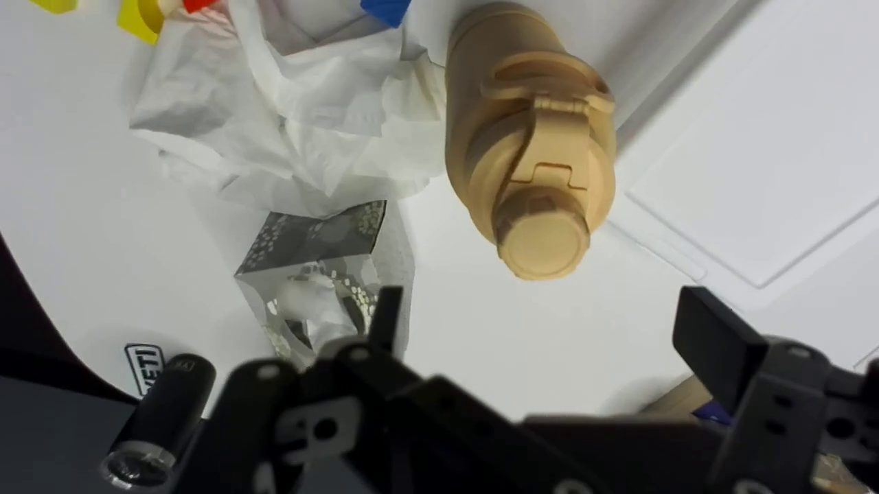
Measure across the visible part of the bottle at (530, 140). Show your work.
Real size ≈ 8.3 cm
Opposite edges: (445, 140), (615, 141)
Size in pixels = sqrt((615 - 445)^2 + (141 - 140)^2) = 170 px
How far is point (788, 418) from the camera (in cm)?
8.8
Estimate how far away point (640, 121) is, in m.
0.348
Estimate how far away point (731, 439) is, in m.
0.080
